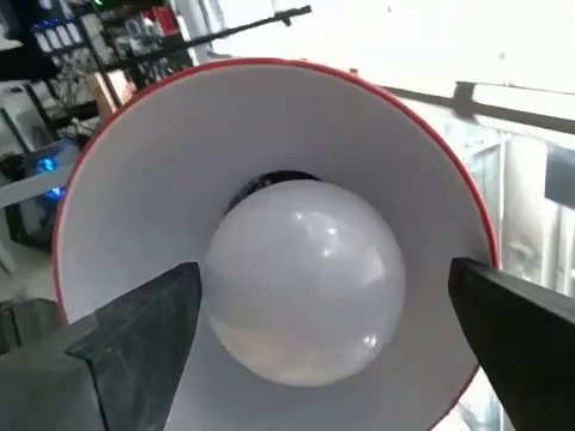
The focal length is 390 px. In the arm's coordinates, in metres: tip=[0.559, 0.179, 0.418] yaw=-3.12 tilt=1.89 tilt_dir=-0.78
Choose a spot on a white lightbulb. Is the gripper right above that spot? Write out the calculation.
White lightbulb: pixel (306, 280)
Going straight down, the gripper lands at: (274, 305)
Error right in the image ≈ 0.000 m
Error up in the image ≈ -0.009 m (measured parallel to the ground, though from here the point appears above the landing spot)
Image right, in the arm's axes = (cos(yaw), sin(yaw)) = (cos(-3.12), sin(-3.12)) = (-1.000, -0.022)
Image up, in the arm's axes = (-sin(yaw), cos(yaw)) = (0.022, -1.000)
Move = error right · image right + error up · image up = 0.000 · (-1.000, -0.022) + (-0.009) · (0.022, -1.000) = (0.000, 0.009) m
Goal = tip + move = (0.559, 0.179) + (0.000, 0.009) = (0.559, 0.188) m
Distance to move = √(0.000² + 0.009²) = 0.009 m
Lined up (within 0.02 m)? 0.009 < 0.02, so yes
